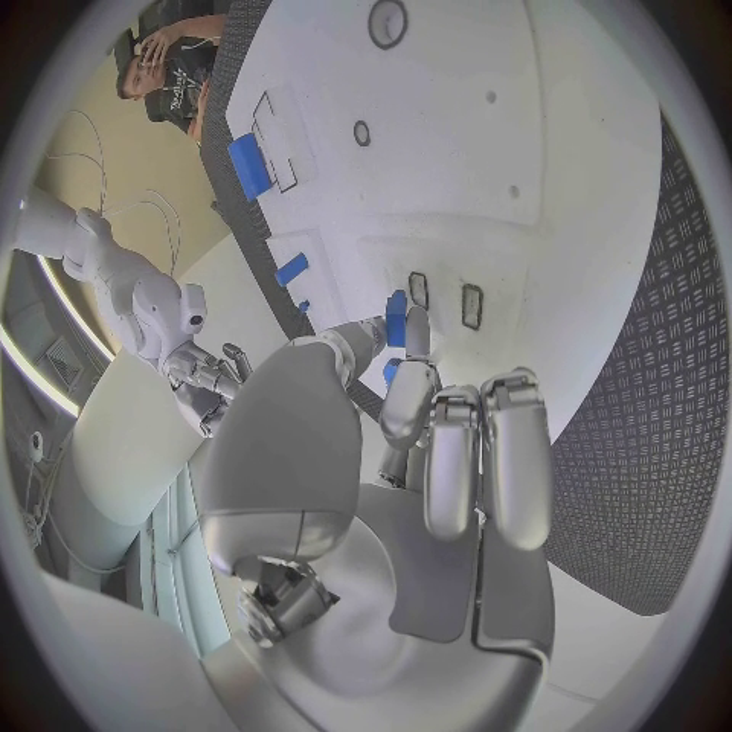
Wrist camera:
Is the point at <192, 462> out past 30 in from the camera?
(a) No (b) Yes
b
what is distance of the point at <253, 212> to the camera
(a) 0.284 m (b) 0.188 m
a
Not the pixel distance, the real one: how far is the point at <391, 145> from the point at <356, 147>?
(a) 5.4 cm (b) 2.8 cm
b
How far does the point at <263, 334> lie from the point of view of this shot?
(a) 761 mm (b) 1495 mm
b
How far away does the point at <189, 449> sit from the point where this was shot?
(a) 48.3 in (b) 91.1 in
a
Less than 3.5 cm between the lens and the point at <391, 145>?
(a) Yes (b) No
b
